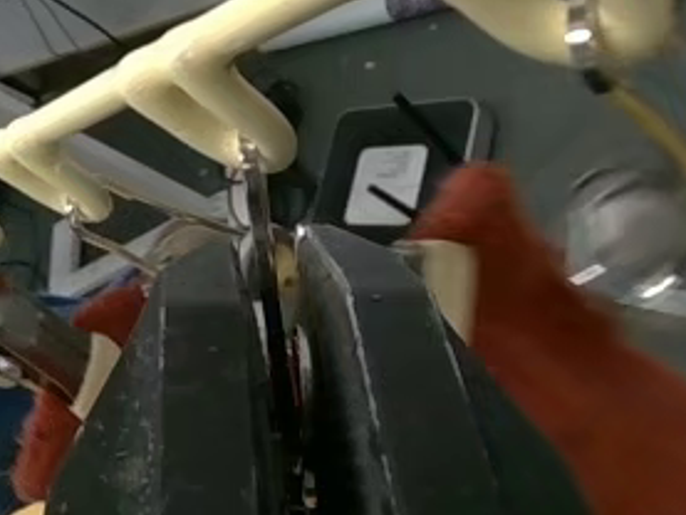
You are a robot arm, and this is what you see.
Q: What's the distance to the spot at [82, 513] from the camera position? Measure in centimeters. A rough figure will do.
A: 7 centimeters.
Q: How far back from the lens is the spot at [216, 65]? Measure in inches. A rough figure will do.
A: 4 inches.
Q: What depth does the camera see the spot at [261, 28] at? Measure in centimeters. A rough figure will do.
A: 11 centimeters.
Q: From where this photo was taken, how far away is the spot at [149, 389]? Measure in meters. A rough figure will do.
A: 0.07 meters.
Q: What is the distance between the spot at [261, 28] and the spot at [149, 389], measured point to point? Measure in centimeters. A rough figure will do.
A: 5 centimeters.
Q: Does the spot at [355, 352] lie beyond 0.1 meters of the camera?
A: No.
